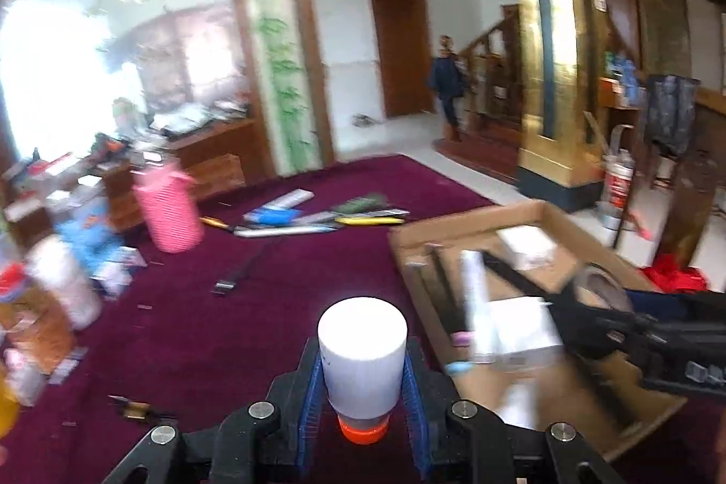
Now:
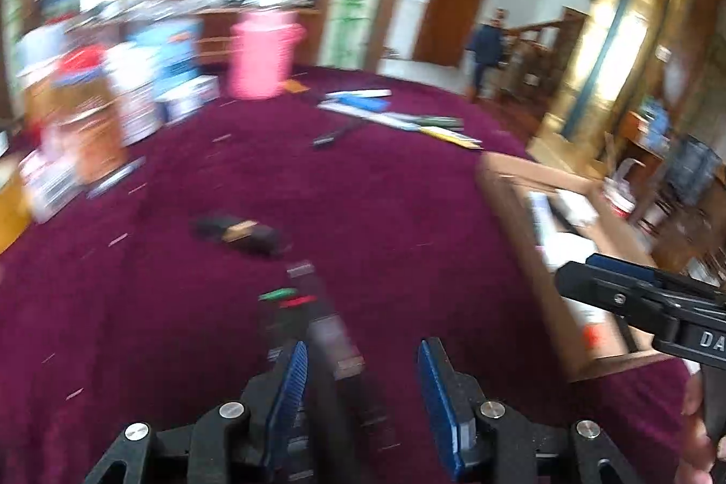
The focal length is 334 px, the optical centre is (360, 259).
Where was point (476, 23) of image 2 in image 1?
[433, 59]
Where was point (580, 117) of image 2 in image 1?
[555, 108]
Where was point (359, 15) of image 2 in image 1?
[295, 107]
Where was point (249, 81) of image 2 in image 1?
[168, 236]
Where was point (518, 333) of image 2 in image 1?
hidden
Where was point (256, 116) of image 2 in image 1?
[177, 272]
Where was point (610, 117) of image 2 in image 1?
[580, 94]
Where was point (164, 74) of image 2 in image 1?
[89, 258]
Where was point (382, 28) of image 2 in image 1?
[323, 110]
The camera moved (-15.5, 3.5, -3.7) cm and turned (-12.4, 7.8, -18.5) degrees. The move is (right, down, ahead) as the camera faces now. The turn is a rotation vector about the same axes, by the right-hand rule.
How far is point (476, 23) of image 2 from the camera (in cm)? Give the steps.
Match in image 1: (433, 59)
Lens distortion: too large to triangulate
Estimated depth ≈ 394.0 cm
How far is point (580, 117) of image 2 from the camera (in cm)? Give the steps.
Match in image 1: (555, 108)
Lens distortion: too large to triangulate
Estimated depth ≈ 168.8 cm
